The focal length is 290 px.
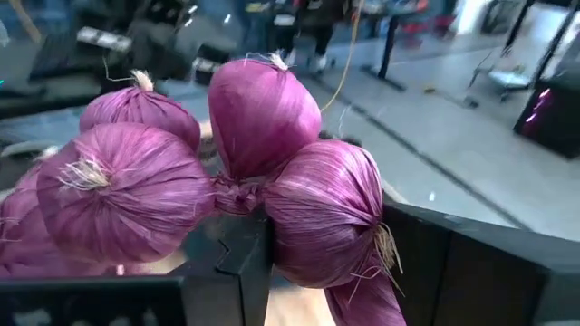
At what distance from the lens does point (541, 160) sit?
85.83 inches

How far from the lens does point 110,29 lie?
1.072 feet

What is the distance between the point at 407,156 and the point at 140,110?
2.25 m

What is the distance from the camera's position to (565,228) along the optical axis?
65.23 inches

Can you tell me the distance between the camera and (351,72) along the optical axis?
3528 millimetres

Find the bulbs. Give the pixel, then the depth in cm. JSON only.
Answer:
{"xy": [227, 172], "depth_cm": 11.3}

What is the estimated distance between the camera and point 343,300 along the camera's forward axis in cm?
10.0

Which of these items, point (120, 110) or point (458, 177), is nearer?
point (120, 110)

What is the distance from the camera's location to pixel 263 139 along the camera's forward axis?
0.340ft

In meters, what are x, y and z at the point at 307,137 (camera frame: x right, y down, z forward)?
(0.004, -0.009, 0.108)

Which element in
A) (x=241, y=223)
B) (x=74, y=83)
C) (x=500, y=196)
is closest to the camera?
(x=241, y=223)

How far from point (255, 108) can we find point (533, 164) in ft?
8.83

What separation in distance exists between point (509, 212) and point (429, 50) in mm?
3252

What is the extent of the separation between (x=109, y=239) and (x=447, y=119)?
9.737 feet

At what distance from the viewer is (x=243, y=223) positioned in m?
0.08

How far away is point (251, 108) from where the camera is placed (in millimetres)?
102

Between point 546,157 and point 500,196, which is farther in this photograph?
point 546,157

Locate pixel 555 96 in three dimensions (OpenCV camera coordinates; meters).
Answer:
(1.947, -0.499, 2.181)
